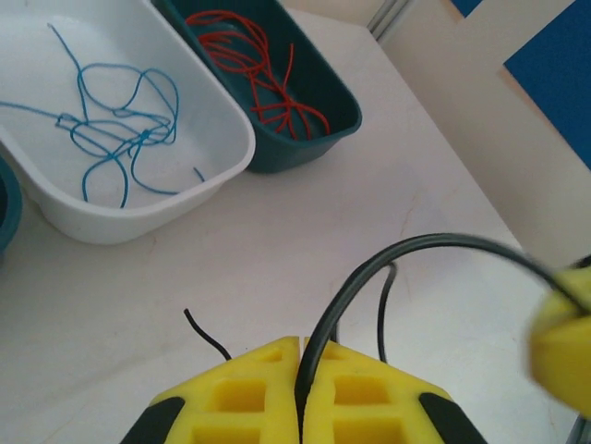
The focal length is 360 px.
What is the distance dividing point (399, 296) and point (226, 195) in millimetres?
207

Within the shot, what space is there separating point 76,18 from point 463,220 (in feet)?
1.727

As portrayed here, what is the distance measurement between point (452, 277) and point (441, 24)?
1.648 ft

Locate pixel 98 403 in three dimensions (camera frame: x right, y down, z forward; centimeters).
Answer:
(-11.5, 10.6, 20.9)

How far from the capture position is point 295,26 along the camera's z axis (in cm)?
42.9

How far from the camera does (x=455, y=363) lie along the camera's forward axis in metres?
0.375

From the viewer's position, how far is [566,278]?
0.349 ft

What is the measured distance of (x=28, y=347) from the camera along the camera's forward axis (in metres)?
0.205

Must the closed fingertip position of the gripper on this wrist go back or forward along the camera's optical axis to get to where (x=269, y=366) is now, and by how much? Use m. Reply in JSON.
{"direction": "back", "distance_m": 0.018}

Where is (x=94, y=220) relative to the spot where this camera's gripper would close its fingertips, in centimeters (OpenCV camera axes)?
(-11.7, -3.5, 11.3)

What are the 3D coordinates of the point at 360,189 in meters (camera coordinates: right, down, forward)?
(0.079, -0.039, 0.443)

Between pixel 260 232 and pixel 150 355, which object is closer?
pixel 150 355

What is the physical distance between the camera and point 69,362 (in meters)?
0.211

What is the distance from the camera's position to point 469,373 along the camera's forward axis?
0.379m

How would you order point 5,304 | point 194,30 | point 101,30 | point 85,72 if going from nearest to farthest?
point 5,304 < point 85,72 < point 101,30 < point 194,30

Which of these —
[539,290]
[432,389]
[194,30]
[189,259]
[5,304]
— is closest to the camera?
[432,389]

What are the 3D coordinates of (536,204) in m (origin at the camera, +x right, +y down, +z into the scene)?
(0.414, -0.029, 0.620)

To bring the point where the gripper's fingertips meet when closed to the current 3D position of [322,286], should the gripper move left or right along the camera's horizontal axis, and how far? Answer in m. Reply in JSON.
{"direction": "right", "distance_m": 0.023}

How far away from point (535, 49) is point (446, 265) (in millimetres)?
409

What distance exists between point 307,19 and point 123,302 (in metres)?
0.551

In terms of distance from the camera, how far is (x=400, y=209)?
46.5 cm

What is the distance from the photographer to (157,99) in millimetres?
337

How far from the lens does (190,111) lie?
0.326m

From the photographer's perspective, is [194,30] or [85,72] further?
[194,30]

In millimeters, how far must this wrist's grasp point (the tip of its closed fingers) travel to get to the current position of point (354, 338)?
248

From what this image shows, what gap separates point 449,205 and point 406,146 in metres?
0.110

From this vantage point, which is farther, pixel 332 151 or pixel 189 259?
pixel 332 151
